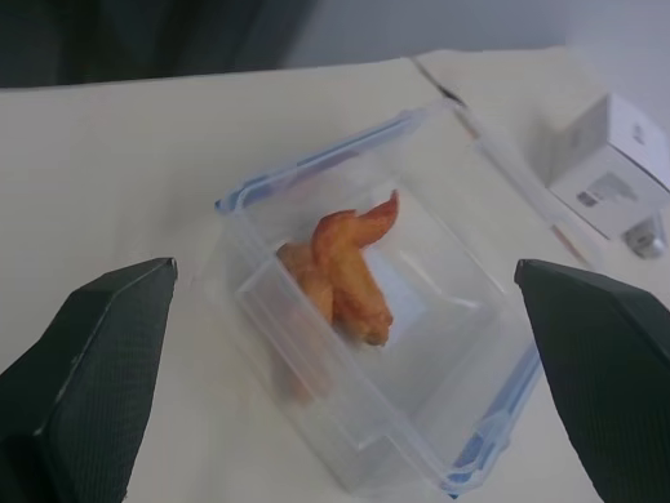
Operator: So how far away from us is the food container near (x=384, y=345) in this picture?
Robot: 277mm
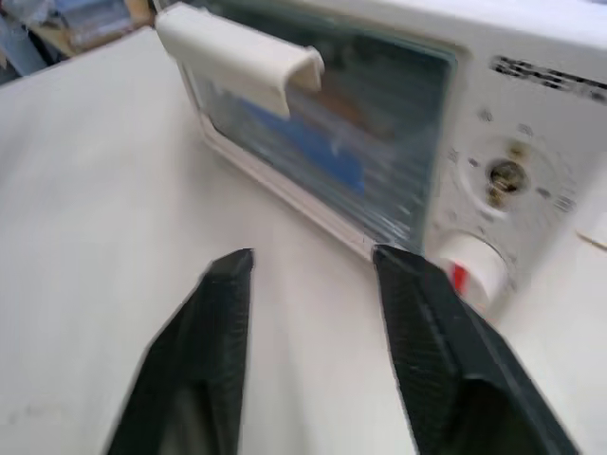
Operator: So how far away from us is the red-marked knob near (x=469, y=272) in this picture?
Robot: 179mm
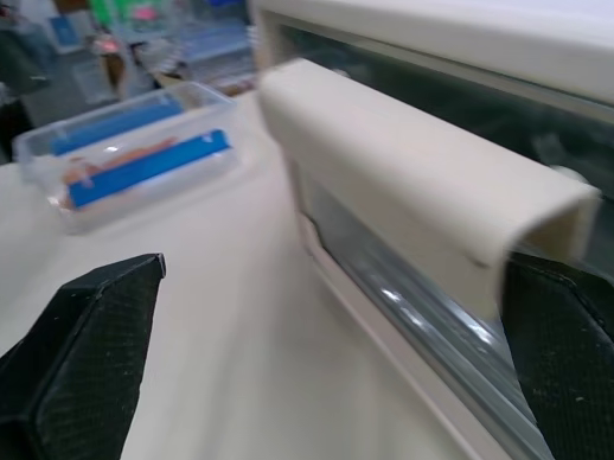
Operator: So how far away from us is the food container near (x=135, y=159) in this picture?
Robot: 423mm
